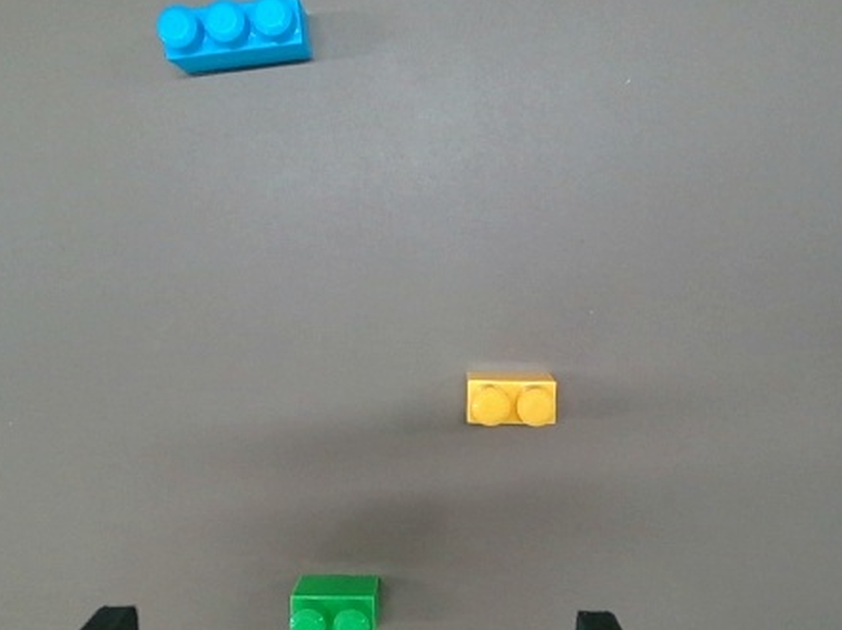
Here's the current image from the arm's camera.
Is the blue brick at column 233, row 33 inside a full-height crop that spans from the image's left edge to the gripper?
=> yes
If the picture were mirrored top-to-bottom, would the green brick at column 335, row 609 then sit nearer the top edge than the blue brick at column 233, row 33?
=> yes
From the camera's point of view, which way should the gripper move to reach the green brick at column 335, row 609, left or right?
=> left
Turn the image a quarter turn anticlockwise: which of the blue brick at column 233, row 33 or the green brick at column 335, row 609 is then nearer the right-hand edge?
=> the green brick
